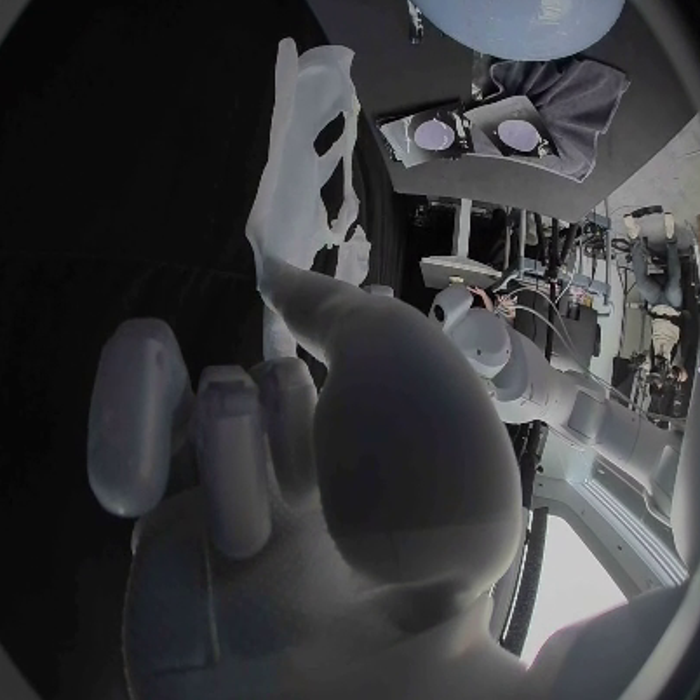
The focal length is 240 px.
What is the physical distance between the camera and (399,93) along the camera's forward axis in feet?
1.059

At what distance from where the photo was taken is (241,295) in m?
0.575

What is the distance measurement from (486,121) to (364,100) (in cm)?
22.6

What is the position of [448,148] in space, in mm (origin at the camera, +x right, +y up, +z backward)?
(216, 336, -409)

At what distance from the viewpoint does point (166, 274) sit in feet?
1.195

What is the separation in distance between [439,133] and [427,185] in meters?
0.237

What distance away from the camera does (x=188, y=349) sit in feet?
1.491

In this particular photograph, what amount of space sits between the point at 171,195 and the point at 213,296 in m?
0.212

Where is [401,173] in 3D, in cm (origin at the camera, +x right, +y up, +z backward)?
(14.7, 38.4, -57.0)

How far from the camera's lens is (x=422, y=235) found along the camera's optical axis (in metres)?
2.473

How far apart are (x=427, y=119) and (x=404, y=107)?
0.046 m

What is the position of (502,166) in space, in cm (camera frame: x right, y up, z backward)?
(36.0, 33.2, -42.0)

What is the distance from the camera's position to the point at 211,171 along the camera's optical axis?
39.6 cm

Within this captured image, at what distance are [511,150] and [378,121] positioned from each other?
27.4cm

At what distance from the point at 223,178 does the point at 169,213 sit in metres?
0.150

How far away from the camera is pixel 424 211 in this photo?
2.276 meters

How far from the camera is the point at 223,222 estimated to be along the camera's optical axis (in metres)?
0.465

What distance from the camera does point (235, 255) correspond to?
52.6 centimetres
